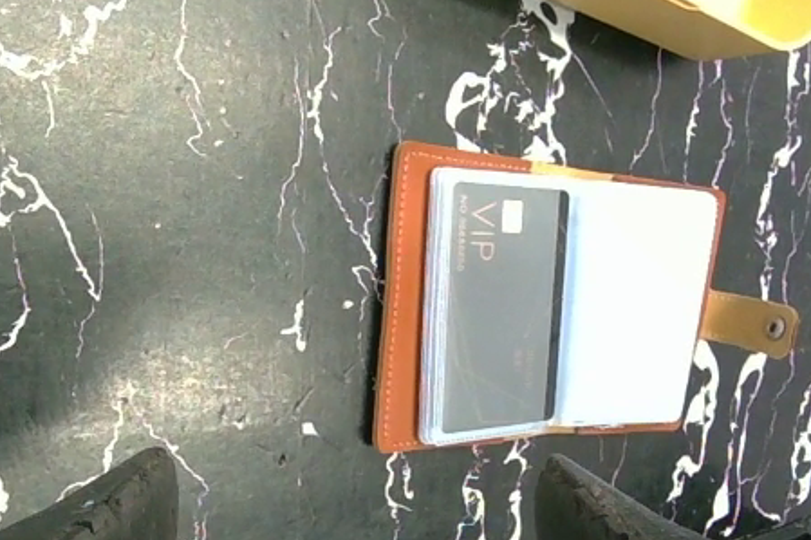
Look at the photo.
Can you confirm the jaws are lined up with the dark card near (504, 224) to within 4cm? Answer: no
gripper to the card holder near (754, 324): go left or go right? Answer: The side of the gripper that the card holder near (754, 324) is on is the right.
Along the approach vector, what's the offset from the TCP to the card holder near (754, 324)? Answer: Measured along the approach axis, the fingertips are short of the card holder near (754, 324) by 14.2cm.
Along the direction of approach, how far does the dark card near (504, 224) lie ahead of the tips? Answer: Projected onto the approach axis, the distance from the fingertips to the dark card near (504, 224) comes to 13.2cm.
